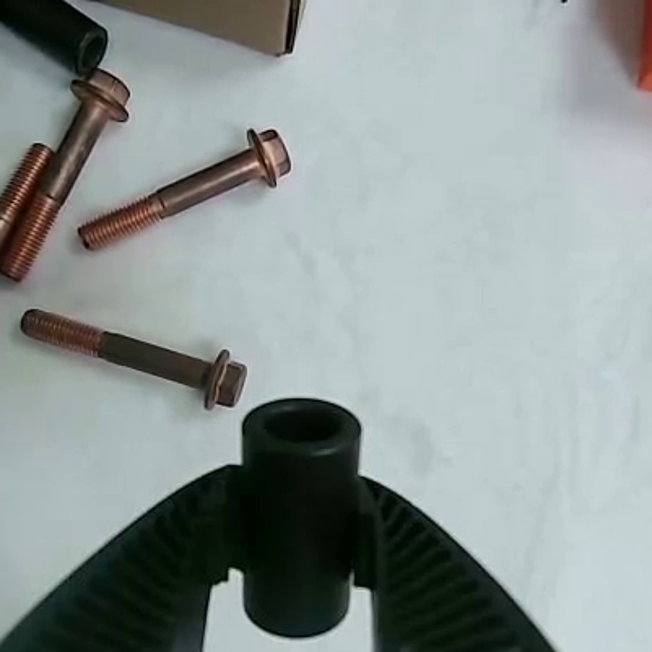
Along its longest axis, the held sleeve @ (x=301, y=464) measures 45 mm.
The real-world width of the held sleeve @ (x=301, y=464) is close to 24 mm.
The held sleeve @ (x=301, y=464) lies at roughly 123 mm from the camera.
